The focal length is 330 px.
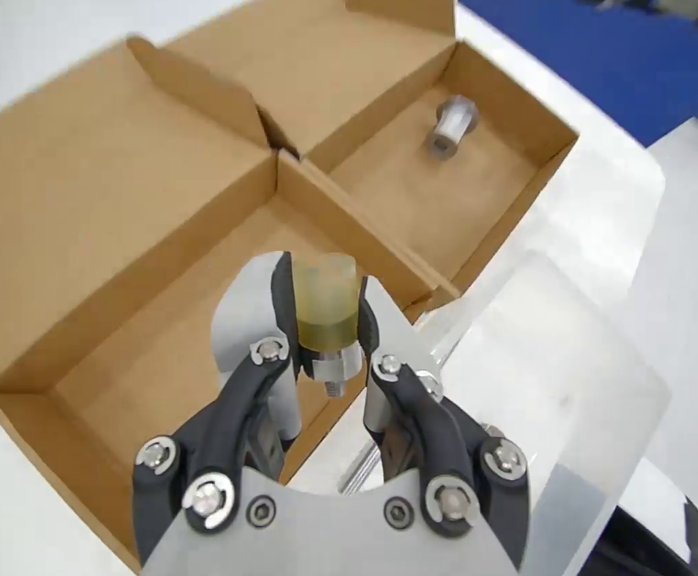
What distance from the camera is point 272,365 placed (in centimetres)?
9.0

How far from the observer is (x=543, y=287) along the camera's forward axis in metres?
0.428

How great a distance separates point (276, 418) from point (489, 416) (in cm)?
33.2

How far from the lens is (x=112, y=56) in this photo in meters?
0.339

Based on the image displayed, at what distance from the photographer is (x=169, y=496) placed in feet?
0.203

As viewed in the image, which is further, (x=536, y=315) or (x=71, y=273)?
(x=536, y=315)

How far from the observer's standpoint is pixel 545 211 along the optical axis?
1.543 feet

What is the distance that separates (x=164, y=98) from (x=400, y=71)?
0.962 feet

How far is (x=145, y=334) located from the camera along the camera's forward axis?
302mm

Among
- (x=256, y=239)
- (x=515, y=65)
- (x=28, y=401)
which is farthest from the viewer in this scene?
(x=515, y=65)

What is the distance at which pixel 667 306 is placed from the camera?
128.6cm

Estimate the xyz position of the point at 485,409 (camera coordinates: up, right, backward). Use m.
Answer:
(-0.132, 0.148, -0.361)

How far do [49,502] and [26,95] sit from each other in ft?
1.316

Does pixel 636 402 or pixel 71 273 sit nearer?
pixel 71 273

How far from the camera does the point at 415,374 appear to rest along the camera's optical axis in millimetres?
91

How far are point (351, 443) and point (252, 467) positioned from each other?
267 millimetres

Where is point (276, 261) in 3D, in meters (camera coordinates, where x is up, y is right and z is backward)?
(0.010, -0.027, -0.120)

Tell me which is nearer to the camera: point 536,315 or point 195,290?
point 195,290

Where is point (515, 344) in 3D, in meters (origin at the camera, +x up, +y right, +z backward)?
(-0.067, 0.196, -0.393)

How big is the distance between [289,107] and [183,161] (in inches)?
5.46

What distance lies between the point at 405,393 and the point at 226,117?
351 millimetres

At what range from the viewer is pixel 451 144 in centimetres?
42.7

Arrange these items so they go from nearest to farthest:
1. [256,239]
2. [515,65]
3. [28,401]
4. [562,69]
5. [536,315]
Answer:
[28,401], [256,239], [536,315], [515,65], [562,69]
